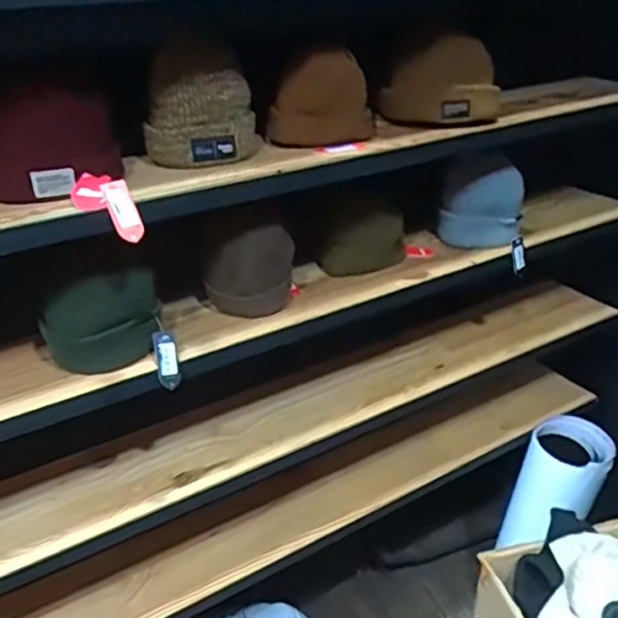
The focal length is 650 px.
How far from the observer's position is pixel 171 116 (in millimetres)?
771

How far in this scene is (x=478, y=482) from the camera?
180.5cm

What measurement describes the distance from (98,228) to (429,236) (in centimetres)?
60.7

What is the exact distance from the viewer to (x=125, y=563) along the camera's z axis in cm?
113.5

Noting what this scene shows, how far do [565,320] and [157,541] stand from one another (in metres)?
0.895

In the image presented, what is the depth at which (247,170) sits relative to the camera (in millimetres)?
800

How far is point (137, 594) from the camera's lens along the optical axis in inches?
41.91

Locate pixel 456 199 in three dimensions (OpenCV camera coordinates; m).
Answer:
(0.243, -0.179, 1.071)

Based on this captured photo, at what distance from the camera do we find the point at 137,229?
71.5 cm

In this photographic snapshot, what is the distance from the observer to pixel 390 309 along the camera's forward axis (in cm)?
101.4

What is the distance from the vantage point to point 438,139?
90.4cm

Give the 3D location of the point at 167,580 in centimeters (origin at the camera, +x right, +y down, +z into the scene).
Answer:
(-23.5, 45.0, 108.0)

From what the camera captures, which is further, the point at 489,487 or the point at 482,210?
the point at 489,487

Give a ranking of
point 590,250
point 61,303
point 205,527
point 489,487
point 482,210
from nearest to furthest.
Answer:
point 61,303 → point 482,210 → point 205,527 → point 590,250 → point 489,487

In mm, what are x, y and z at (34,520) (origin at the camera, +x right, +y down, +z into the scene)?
(-386, 297, 915)

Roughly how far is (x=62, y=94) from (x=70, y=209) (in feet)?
0.426

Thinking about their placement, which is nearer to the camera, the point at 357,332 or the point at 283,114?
the point at 283,114

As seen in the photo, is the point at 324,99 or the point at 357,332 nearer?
the point at 324,99

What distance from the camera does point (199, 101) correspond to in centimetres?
77.3

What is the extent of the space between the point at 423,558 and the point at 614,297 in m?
0.856

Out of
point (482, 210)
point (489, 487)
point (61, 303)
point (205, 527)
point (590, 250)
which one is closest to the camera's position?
point (61, 303)

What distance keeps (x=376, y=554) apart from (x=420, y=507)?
7.00 inches

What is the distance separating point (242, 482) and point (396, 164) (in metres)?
0.529
